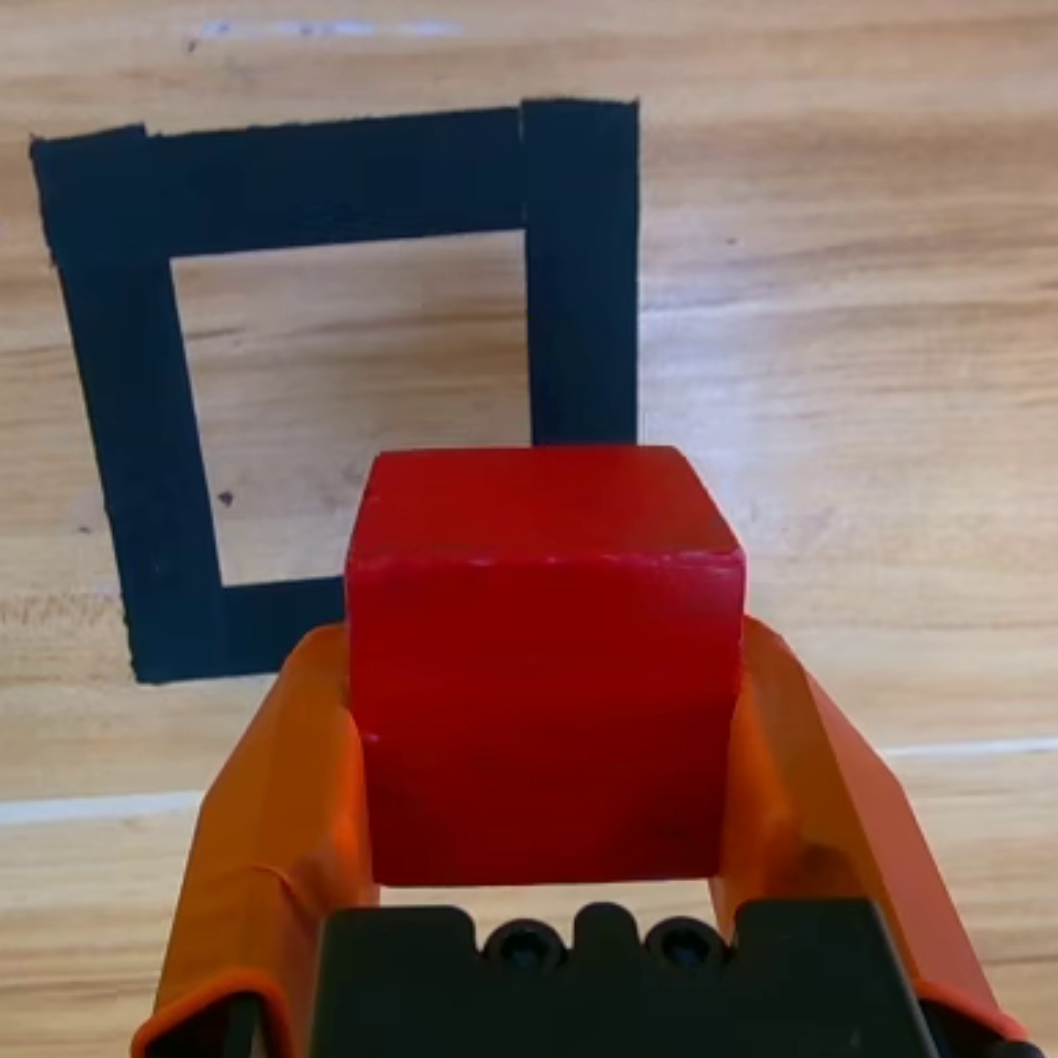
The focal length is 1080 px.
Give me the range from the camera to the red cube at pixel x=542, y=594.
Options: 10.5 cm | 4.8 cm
10.5 cm
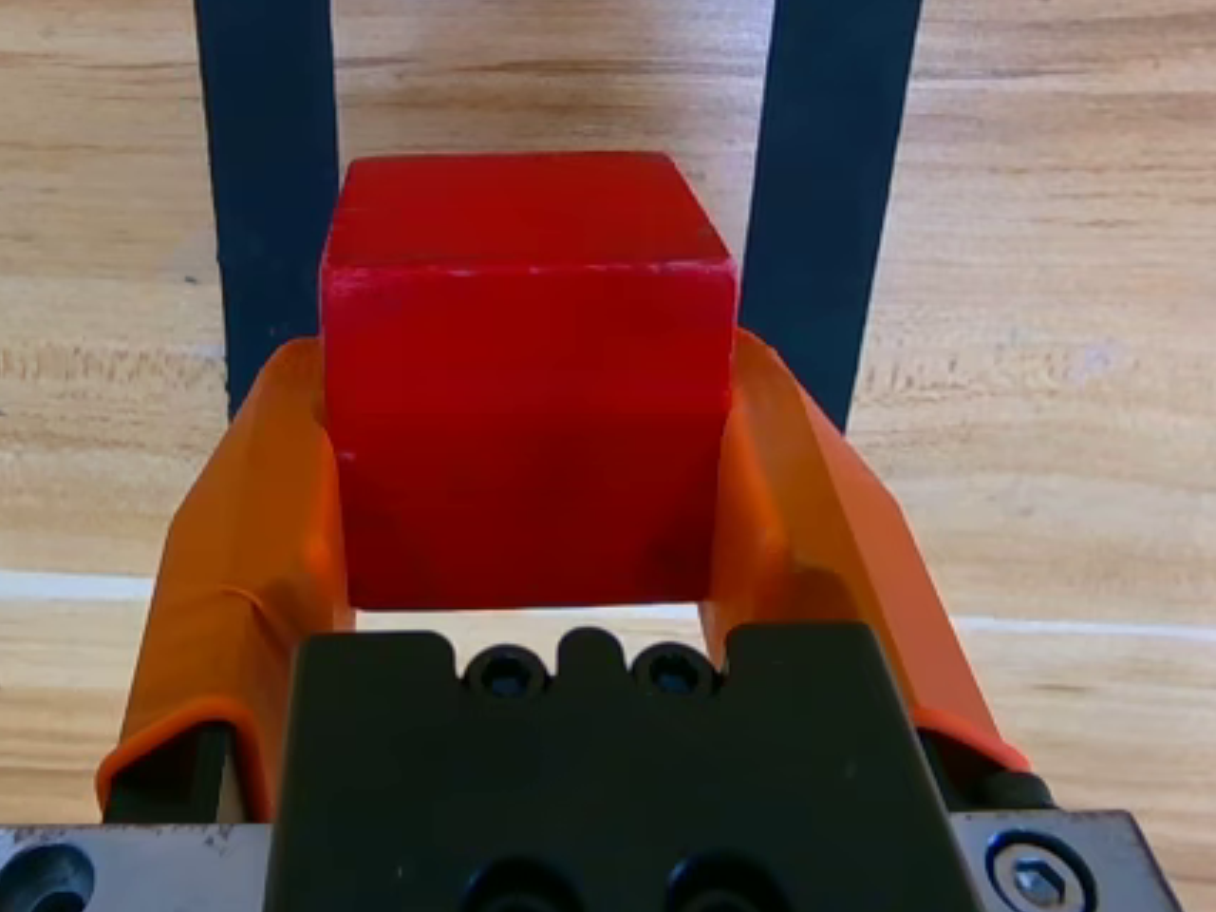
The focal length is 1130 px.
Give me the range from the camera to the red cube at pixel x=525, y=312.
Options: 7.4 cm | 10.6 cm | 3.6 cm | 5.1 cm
10.6 cm
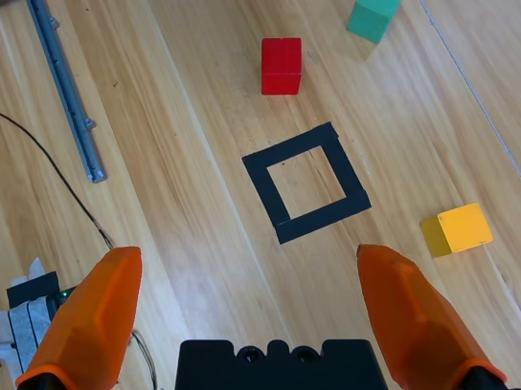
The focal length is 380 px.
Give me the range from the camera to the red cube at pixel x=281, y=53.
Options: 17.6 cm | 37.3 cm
37.3 cm
